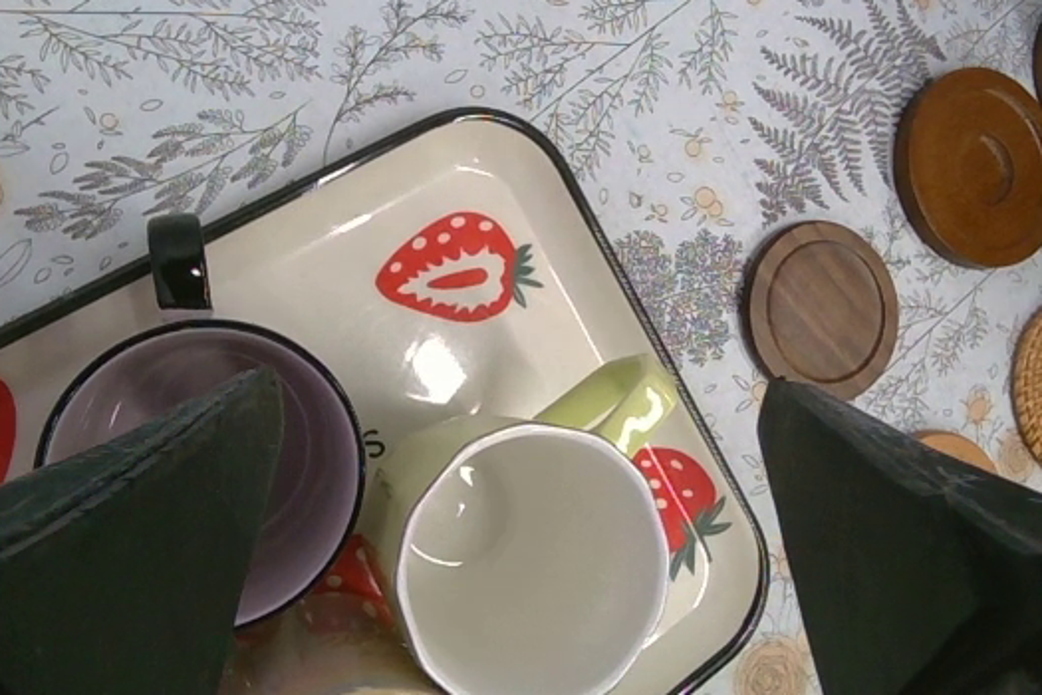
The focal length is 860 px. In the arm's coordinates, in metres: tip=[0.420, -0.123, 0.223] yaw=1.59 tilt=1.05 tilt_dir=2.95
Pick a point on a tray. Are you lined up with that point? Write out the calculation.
Tray: pixel (298, 251)
Where the gripper would land if it went straight down: (356, 407)
Offset right in the picture ≈ -0.025 m
Offset up in the picture ≈ 0.061 m
Picture right, in the arm's axes = (cos(yaw), sin(yaw)) = (cos(1.59), sin(1.59)) = (-0.019, 1.000)
Picture up, in the arm's axes = (-sin(yaw), cos(yaw)) = (-1.000, -0.019)
Move = offset right * picture right + offset up * picture up = -0.025 * (-0.019, 1.000) + 0.061 * (-1.000, -0.019) = (-0.061, -0.026) m
Target = tip + move = (0.420, -0.123) + (-0.061, -0.026) = (0.359, -0.149) m
Length of the move = sqrt((-0.061)^2 + (-0.026)^2) = 0.066 m
Lined up (within 0.02 m)? 0.066 >= 0.02, so no
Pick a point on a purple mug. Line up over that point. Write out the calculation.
Purple mug: pixel (175, 360)
Where the gripper would land if it went straight down: (356, 407)
Offset right in the picture ≈ -0.065 m
Offset up in the picture ≈ 0.013 m
Picture right, in the arm's axes = (cos(yaw), sin(yaw)) = (cos(1.59), sin(1.59)) = (-0.019, 1.000)
Picture up, in the arm's axes = (-sin(yaw), cos(yaw)) = (-1.000, -0.019)
Move = offset right * picture right + offset up * picture up = -0.065 * (-0.019, 1.000) + 0.013 * (-1.000, -0.019) = (-0.012, -0.065) m
Target = tip + move = (0.420, -0.123) + (-0.012, -0.065) = (0.408, -0.188) m
Length of the move = sqrt((-0.012)^2 + (-0.065)^2) = 0.066 m
Lined up to begin with (within 0.02 m)? 0.066 >= 0.02, so no
